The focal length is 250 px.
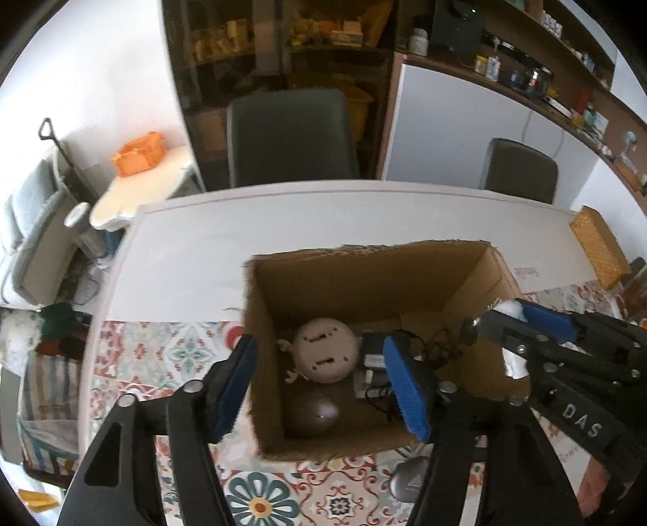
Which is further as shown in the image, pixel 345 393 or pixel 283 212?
pixel 283 212

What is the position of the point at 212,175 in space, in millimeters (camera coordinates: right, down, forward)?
(-518, -477, 1046)

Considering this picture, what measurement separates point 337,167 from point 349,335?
63.7 centimetres

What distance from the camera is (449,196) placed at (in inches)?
19.10

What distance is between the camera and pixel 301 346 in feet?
0.827

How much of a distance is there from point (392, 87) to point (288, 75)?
402mm

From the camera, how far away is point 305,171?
740 mm

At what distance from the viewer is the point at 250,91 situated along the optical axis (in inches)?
29.89

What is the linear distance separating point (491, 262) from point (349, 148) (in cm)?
65.1

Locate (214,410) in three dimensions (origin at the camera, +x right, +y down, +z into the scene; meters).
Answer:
(-0.033, 0.042, 0.063)

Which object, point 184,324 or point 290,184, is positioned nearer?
point 184,324

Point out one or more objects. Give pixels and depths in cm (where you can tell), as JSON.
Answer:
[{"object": "wicker box", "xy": [598, 251]}, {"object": "silver egg-shaped shell", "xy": [313, 416], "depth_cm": 24.6}, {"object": "open cardboard box", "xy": [364, 283], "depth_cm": 23.4}]

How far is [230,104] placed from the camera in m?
0.582

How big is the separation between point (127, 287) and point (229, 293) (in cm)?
21.2

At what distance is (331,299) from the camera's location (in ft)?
0.833

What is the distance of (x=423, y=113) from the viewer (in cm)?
72.8

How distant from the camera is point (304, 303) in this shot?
0.252m
